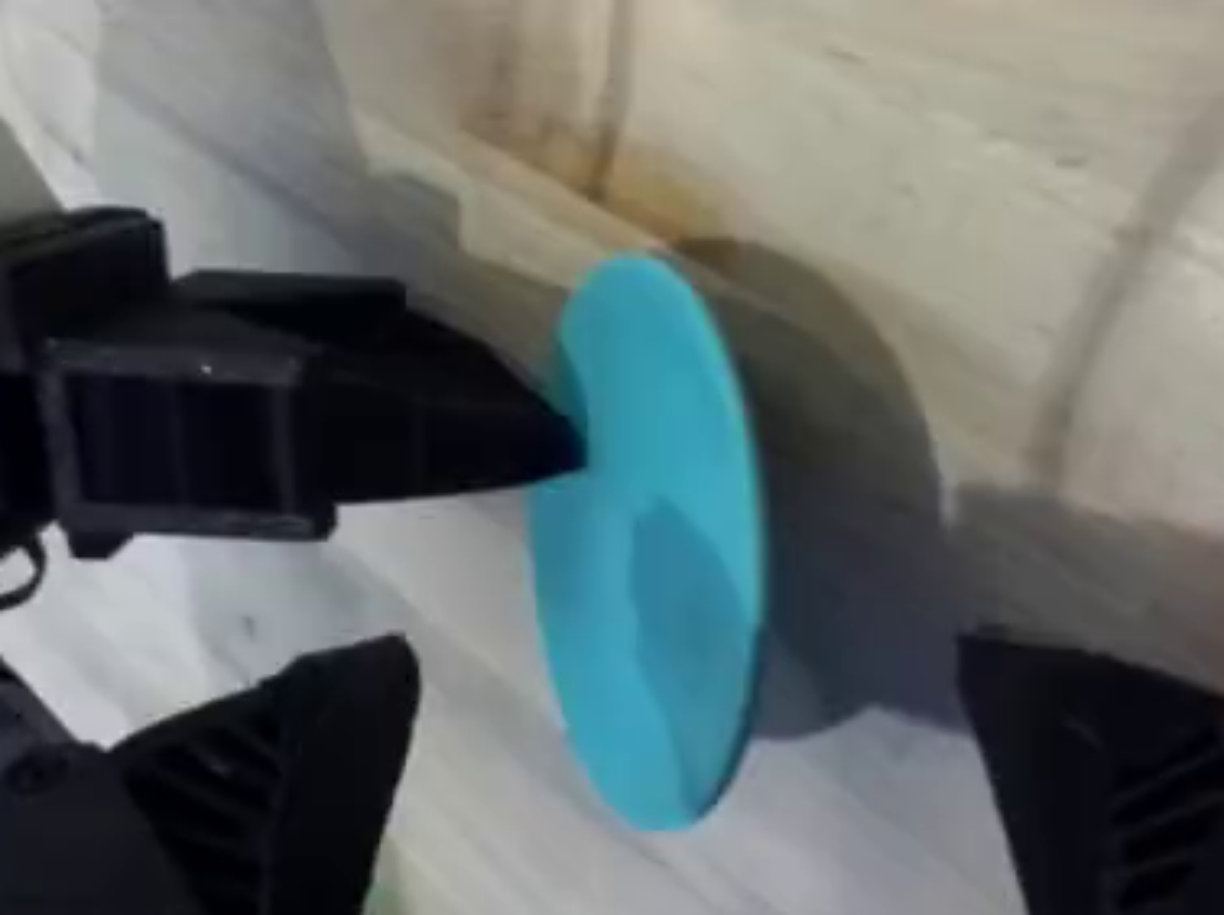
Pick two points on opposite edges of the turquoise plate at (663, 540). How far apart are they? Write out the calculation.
True size ≈ 11.3 cm
Edges: (646, 254), (646, 829)
Size in the image = 829 - 254 = 575 px
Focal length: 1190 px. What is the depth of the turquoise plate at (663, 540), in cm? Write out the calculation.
Depth = focal length * true size / size in the image = 1190 * 11.3 / 575 = 23.4 cm
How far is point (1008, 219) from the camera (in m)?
0.199
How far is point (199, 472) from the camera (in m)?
0.225
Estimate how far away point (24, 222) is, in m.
0.248
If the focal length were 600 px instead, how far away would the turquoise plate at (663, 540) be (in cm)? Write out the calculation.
Depth = focal length * true size / size in the image = 600 * 11.3 / 575 = 11.8 cm
